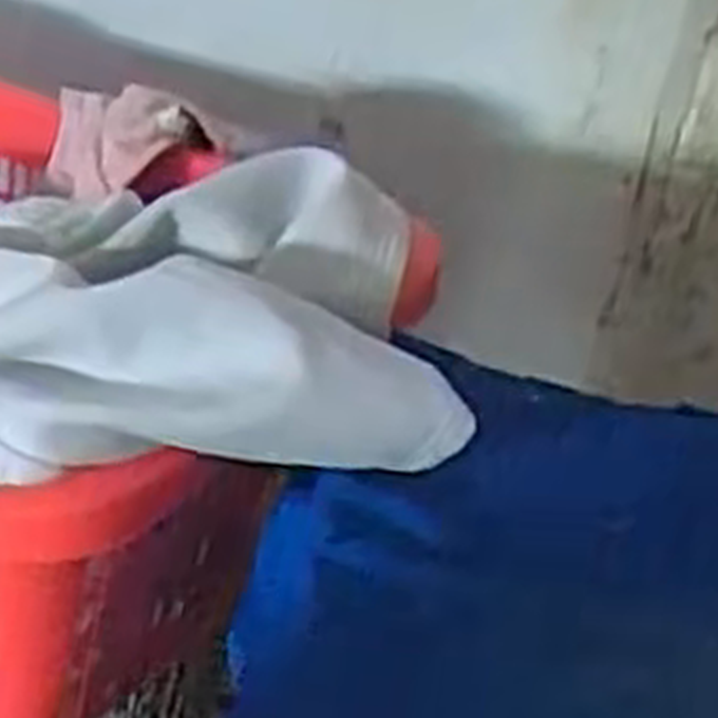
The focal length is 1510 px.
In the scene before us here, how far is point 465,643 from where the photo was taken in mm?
680

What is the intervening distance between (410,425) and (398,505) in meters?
0.047

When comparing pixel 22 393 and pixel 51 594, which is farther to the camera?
pixel 51 594

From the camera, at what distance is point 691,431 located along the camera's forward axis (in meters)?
0.839

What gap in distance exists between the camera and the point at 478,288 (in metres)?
1.488

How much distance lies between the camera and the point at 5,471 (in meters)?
0.654

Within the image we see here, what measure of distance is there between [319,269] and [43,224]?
0.200m

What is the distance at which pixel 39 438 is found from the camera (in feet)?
2.135

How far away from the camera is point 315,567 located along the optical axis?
70.0 cm

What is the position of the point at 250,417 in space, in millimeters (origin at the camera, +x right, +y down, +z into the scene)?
(-47, 25, 649)

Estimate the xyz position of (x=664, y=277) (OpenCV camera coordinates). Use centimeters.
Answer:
(28.1, -7.2, 147.0)

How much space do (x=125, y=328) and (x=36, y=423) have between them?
6.9 cm

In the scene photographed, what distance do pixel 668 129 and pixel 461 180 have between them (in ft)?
0.597

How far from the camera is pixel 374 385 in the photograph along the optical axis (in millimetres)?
664

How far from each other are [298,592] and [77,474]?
4.74 inches

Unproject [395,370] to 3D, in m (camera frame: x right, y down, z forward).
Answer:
(0.016, 0.006, 0.672)

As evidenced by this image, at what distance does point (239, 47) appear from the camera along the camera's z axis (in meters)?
1.625

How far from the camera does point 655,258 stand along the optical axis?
1.461m

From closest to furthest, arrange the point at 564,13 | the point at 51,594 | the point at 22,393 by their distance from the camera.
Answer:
the point at 22,393
the point at 51,594
the point at 564,13

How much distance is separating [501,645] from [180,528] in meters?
0.186

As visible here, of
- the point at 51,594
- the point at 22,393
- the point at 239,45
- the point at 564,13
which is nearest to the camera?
the point at 22,393

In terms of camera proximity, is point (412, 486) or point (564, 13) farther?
point (564, 13)
